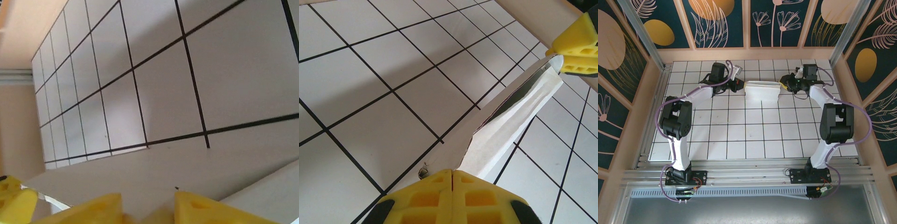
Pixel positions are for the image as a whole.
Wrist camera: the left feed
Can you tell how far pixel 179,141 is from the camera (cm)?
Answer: 29 centimeters
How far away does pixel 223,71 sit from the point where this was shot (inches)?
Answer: 9 inches
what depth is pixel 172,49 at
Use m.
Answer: 0.29 meters
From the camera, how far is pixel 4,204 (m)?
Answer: 0.23 meters
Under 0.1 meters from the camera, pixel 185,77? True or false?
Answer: false
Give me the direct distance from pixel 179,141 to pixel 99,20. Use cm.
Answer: 24 centimeters
